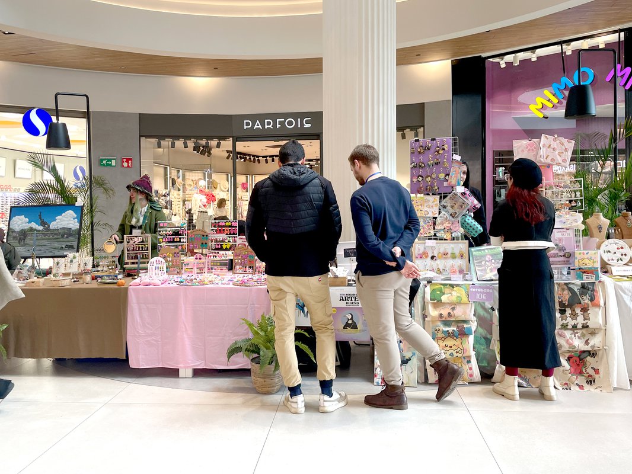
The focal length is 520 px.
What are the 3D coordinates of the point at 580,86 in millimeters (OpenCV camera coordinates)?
(3057, -1742, 5957)

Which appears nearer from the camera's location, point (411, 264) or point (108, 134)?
point (411, 264)

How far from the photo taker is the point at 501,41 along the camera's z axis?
292 inches

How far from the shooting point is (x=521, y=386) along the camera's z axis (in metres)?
3.85

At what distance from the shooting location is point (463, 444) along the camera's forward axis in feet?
9.46

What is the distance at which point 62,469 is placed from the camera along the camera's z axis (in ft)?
8.68

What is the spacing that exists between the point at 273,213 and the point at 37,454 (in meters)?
1.91

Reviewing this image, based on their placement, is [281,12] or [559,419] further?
[281,12]

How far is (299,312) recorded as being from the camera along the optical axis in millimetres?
4035

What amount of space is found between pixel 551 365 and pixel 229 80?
736cm

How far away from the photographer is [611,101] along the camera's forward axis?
303 inches

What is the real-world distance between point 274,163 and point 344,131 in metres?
4.93

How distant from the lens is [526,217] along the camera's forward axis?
11.4 ft

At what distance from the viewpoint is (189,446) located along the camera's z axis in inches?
114

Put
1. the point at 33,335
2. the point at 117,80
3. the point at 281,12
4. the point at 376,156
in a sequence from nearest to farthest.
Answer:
1. the point at 376,156
2. the point at 33,335
3. the point at 281,12
4. the point at 117,80

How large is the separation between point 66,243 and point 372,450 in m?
3.66

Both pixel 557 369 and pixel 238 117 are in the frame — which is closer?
pixel 557 369

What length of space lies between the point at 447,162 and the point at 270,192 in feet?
5.14

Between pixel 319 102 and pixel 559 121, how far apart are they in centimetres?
394

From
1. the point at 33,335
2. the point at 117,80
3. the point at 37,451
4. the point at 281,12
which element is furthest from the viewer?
the point at 117,80

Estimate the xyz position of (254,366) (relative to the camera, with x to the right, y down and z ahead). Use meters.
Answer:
(-0.46, 0.96, 3.81)

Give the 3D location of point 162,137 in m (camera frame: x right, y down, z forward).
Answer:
(-2.70, -1.75, 9.09)

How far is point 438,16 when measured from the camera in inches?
266
